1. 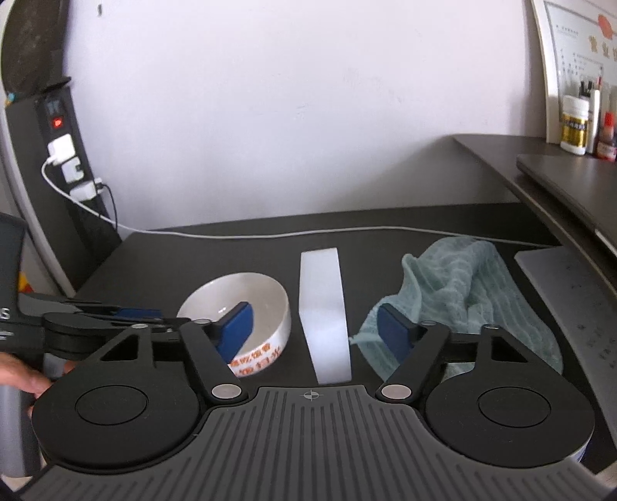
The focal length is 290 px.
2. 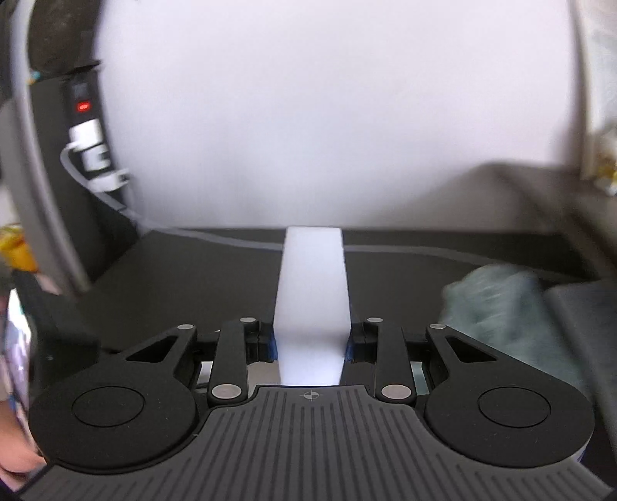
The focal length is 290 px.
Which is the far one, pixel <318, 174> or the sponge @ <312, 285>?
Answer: pixel <318, 174>
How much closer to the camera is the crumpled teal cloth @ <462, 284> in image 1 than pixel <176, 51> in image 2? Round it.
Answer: 0.11 meters
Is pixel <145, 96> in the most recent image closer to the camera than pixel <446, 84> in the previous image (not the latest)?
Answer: no
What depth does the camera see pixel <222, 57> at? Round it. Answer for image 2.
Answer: around 0.37 meters
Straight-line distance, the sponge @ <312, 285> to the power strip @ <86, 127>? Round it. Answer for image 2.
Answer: around 0.63 meters
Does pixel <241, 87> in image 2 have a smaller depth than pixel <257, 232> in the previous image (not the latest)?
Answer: yes
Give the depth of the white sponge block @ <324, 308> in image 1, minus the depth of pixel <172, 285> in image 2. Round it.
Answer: -0.22 meters
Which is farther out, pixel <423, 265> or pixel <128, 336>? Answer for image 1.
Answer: pixel <423, 265>
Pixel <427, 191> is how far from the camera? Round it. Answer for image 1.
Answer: around 0.46 meters
